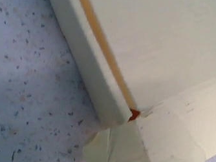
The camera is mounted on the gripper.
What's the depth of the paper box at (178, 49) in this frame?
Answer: 13.5 cm
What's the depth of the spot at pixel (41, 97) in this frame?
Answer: 14.9 cm
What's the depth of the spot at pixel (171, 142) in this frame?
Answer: 12.3 cm
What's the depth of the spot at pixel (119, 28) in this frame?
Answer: 12.6 cm
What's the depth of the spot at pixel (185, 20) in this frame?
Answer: 14.2 cm
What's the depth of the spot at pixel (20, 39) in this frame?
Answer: 15.3 cm
